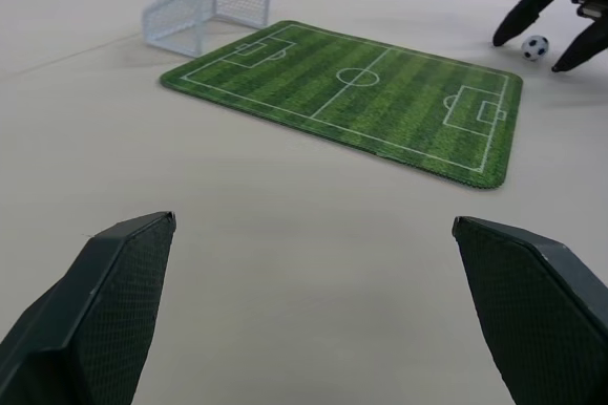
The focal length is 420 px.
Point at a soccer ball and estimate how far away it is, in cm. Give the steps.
Pixel: (536, 46)
Edges: (522, 48), (548, 48)
Size in the image = 548 - 522 = 26 px
Physical size ≈ 2.3 cm
Depth = focal length · physical size / size in the image = 420 · 2.3 / 26 = 37.2 cm
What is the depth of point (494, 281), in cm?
8.4
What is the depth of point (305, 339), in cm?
13.4
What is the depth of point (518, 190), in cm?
21.7
